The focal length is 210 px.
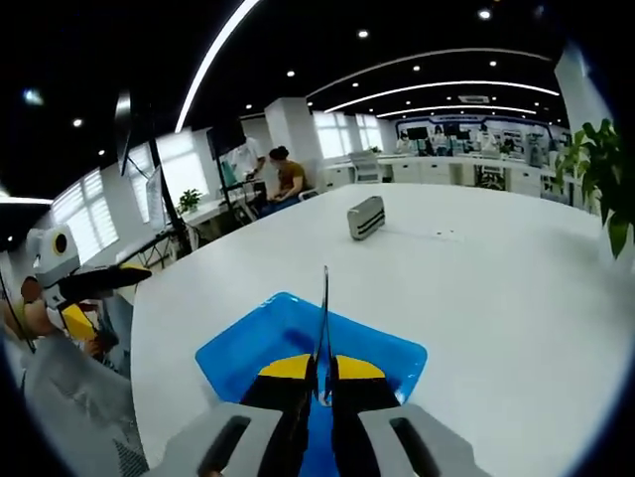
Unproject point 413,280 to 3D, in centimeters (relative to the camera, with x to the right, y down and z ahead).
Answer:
(13.2, 3.9, 27.6)

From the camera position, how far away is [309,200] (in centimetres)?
94.7

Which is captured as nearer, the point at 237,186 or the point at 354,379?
the point at 354,379

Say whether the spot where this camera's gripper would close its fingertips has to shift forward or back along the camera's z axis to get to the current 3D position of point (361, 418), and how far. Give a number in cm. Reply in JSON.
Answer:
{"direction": "back", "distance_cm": 7.7}

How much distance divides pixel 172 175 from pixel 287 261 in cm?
417.3

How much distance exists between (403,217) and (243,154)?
2217mm

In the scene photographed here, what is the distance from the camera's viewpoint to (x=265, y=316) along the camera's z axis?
211 mm

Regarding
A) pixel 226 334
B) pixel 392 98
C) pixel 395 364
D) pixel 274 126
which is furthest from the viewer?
pixel 392 98

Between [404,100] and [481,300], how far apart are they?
6136mm

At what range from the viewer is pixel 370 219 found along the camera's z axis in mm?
434

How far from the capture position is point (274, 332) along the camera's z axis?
0.720ft

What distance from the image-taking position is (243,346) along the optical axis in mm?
192

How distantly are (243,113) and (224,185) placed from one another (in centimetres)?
323.1

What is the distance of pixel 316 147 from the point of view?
12.002ft

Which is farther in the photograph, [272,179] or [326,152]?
[326,152]

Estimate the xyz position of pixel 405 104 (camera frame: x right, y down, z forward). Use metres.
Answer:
(2.394, -4.175, 4.446)

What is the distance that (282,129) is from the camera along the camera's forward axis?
3.226 meters

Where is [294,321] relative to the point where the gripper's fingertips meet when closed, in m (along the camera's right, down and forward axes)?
(-0.033, 0.013, 0.096)

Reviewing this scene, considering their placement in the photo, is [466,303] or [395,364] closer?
[395,364]

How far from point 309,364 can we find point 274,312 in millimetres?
135

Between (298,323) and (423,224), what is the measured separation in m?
0.377

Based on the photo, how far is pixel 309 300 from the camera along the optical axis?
0.289m

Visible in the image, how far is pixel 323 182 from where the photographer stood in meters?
3.257

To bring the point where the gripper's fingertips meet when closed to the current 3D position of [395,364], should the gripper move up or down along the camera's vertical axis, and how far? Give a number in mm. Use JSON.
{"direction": "down", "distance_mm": 22}

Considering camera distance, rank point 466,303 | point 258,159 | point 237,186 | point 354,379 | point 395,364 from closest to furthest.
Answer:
1. point 354,379
2. point 395,364
3. point 466,303
4. point 237,186
5. point 258,159

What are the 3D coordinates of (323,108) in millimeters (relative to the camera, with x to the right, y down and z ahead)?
(100, -3745, 4503)

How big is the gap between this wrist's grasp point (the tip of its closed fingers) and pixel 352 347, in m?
0.051
